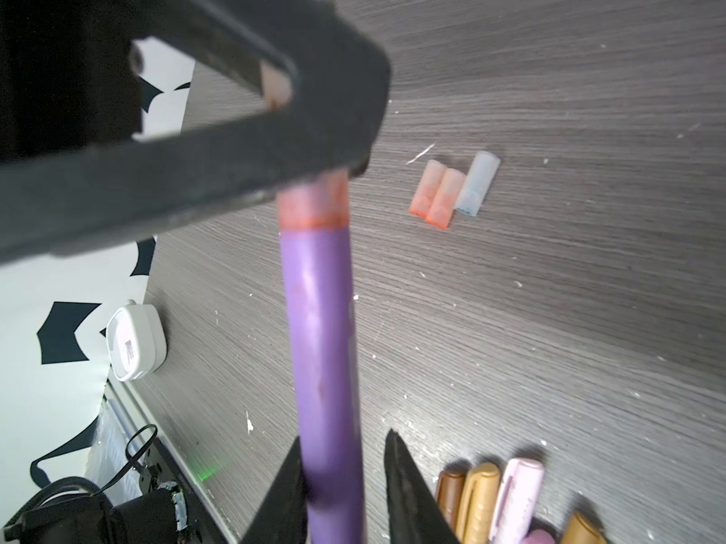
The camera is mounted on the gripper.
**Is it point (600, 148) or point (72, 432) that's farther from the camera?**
Point (72, 432) is deeper.

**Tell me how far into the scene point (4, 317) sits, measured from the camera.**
Around 16.5 in.

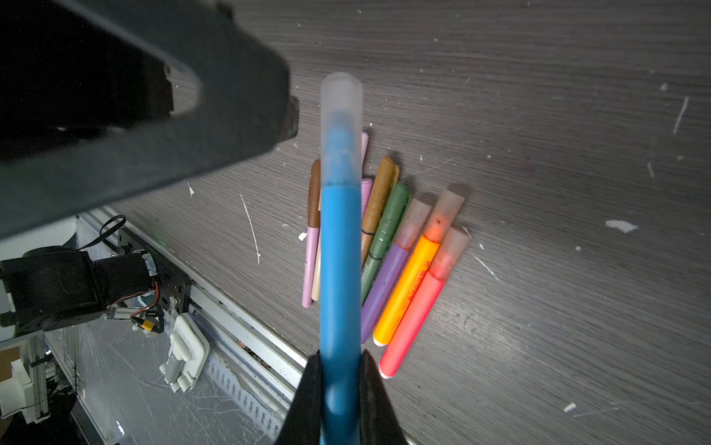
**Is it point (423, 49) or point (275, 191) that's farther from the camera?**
Point (275, 191) is deeper.

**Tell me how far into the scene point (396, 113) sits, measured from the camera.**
Around 7.7 in.

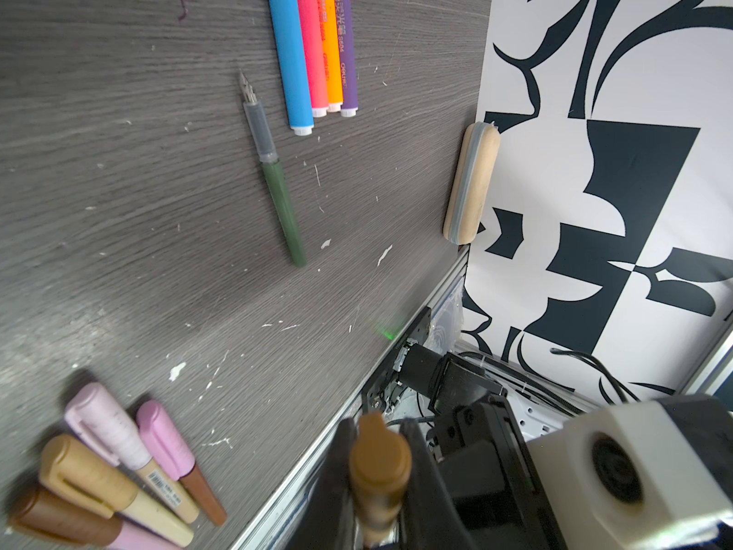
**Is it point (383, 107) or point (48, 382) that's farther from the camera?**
Point (383, 107) is deeper.

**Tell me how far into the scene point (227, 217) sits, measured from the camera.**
Around 7.3 in.

